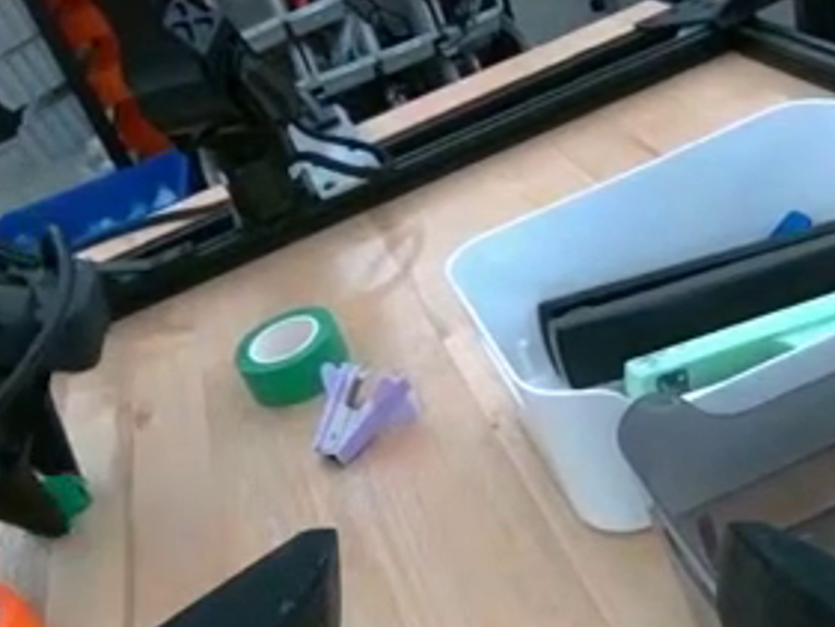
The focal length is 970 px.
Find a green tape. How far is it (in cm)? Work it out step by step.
Position in the image: (295, 343)
Opposite edges: (243, 382), (339, 334)
Apparent size = √((339 - 243)² + (382 - 334)²) = 107 px
True size ≈ 5.9 cm
Distance from the camera = focal length × true size / apparent size = 970 × 5.9 / 107 = 53.5 cm
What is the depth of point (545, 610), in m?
0.362
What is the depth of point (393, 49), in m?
2.198
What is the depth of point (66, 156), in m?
2.769
